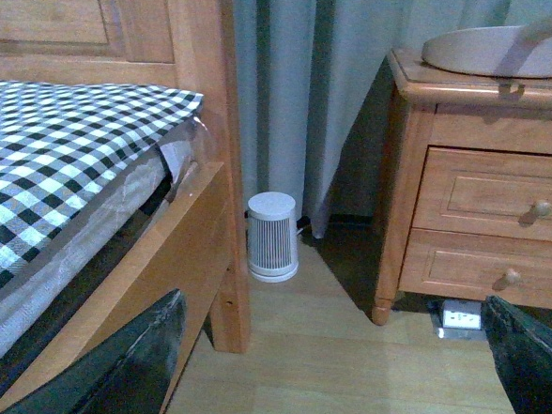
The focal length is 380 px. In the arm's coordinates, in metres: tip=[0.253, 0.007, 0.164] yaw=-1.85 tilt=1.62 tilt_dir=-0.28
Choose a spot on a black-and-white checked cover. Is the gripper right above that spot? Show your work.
Black-and-white checked cover: at (75, 138)
Where the gripper would land: below the picture
Offset right in the picture ≈ -0.180 m
Offset up in the picture ≈ 0.202 m
Picture right, in the arm's axes = (cos(yaw), sin(yaw)) = (cos(-1.85), sin(-1.85)) = (-0.276, -0.961)
Picture up, in the arm's axes = (-sin(yaw), cos(yaw)) = (0.961, -0.276)
Move = offset right * picture right + offset up * picture up = -0.180 * (-0.276, -0.961) + 0.202 * (0.961, -0.276) = (0.244, 0.117) m
New position = tip + move = (0.253, 0.007) + (0.244, 0.117) = (0.497, 0.124) m
Length of the move = sqrt(0.244^2 + 0.117^2) = 0.271 m
Lined up (within 0.02 m)? 0.271 >= 0.02, so no
